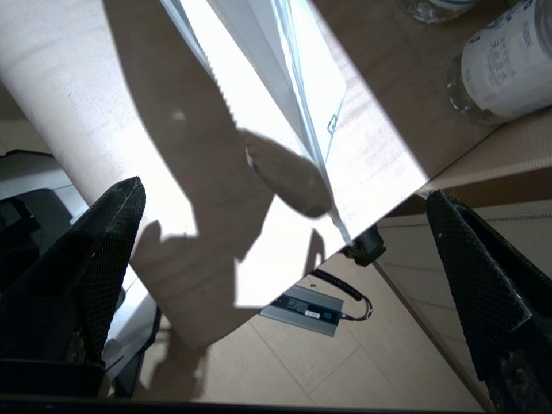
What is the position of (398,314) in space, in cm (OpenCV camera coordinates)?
(35.0, 30.7, 107.7)

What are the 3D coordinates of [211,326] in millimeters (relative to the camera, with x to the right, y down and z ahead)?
(-38, 70, 215)

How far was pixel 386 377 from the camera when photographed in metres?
1.050

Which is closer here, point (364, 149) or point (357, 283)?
point (364, 149)

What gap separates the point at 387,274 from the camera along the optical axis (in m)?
1.028

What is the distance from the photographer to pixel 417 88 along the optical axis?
10.52 inches

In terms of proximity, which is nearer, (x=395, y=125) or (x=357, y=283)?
(x=395, y=125)

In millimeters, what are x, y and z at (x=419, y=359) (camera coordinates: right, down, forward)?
(407, 435, 1073)

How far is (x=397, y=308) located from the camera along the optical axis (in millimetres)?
1080

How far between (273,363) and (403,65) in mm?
900

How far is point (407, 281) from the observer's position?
0.948 m

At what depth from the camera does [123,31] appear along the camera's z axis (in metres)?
0.234

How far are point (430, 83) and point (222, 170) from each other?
0.531 feet

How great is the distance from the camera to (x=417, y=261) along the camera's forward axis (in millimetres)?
842

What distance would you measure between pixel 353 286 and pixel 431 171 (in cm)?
85.3

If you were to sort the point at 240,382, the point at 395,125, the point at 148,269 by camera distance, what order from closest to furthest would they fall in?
the point at 148,269, the point at 395,125, the point at 240,382

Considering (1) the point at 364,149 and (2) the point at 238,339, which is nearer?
(1) the point at 364,149

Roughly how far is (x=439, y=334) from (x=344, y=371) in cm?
27.1

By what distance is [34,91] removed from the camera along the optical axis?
217 mm

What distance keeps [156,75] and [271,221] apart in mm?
119

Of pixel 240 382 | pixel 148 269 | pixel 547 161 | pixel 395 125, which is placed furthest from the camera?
pixel 240 382

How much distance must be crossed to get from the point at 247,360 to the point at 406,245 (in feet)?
1.671

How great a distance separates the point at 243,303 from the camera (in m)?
0.220
